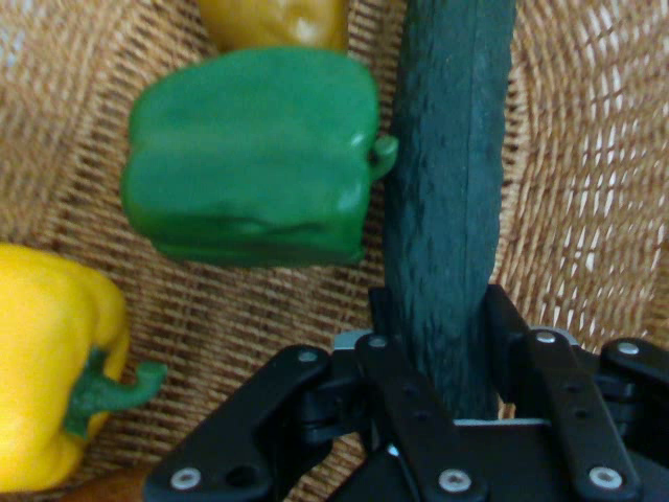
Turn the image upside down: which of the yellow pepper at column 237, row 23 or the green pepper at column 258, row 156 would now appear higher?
The green pepper.

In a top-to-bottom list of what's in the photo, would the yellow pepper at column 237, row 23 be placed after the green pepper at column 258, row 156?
No.

